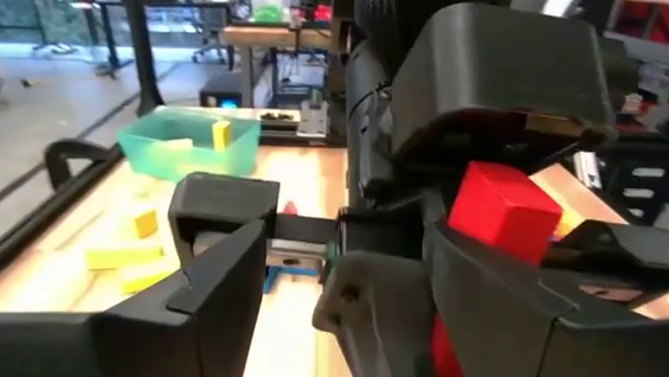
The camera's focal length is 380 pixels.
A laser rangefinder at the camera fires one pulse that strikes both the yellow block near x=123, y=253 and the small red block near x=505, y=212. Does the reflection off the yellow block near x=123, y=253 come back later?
Yes.
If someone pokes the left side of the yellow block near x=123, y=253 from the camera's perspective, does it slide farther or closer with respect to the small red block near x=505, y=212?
Closer.
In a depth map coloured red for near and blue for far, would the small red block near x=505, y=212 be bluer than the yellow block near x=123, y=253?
No.
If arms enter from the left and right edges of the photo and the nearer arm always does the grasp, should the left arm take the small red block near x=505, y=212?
No.
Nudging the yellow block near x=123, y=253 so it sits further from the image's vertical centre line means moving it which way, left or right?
Left.
